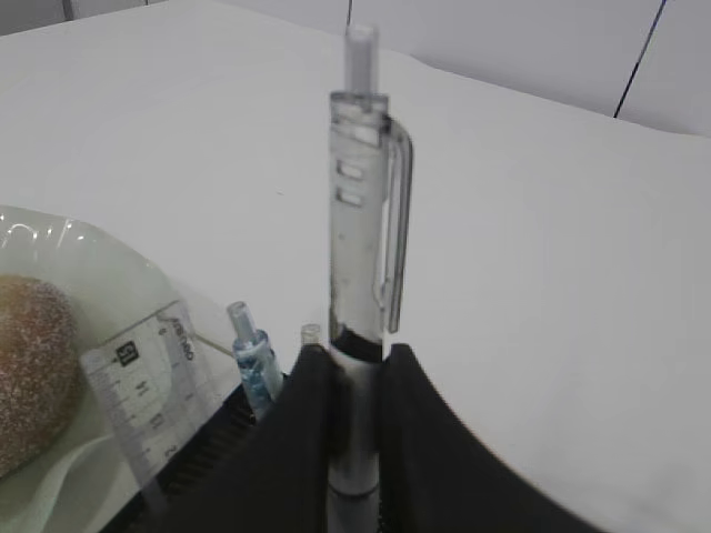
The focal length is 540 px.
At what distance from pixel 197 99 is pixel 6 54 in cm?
24.9

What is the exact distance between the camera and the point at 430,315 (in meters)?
0.36

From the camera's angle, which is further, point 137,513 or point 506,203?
point 506,203

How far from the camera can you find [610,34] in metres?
0.67

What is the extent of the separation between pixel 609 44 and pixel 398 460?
2.345 ft

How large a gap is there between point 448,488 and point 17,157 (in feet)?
1.64

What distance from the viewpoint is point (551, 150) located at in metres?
0.59

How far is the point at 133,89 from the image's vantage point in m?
0.60

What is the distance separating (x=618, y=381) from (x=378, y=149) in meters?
0.30

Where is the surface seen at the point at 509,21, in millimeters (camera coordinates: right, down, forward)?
(197, -290, 713)

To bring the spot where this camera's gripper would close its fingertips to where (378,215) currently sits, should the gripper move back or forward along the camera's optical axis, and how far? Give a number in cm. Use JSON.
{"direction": "back", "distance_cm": 2.2}

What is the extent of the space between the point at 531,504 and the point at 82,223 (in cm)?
30.2

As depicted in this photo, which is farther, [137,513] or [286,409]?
[137,513]

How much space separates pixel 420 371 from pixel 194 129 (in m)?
0.49

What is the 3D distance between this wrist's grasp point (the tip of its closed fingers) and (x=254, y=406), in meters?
0.05

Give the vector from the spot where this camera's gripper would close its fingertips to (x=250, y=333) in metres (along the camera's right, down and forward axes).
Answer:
(-0.030, 0.001, 0.039)

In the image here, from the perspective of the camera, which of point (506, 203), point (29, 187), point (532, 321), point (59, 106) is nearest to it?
point (532, 321)

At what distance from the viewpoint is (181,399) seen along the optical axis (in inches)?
5.76

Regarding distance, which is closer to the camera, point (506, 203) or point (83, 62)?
point (506, 203)

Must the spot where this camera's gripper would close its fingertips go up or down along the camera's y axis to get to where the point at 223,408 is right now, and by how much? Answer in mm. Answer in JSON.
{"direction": "down", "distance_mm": 22}

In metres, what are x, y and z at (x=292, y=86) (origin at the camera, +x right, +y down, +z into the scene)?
(-0.078, -0.190, 0.654)

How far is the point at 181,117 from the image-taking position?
55.3 cm

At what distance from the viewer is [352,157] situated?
0.10 m

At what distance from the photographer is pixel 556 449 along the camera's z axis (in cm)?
28.6

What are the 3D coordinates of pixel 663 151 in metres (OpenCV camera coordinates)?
(0.344, -0.105, 0.619)

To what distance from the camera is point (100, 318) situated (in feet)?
0.95

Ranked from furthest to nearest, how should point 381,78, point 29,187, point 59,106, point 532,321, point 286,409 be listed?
1. point 381,78
2. point 59,106
3. point 29,187
4. point 532,321
5. point 286,409
